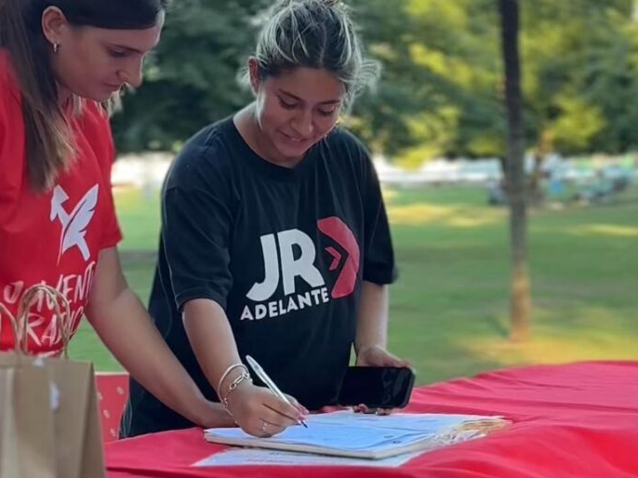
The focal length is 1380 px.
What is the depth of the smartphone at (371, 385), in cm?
293.2
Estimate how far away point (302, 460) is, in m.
2.336
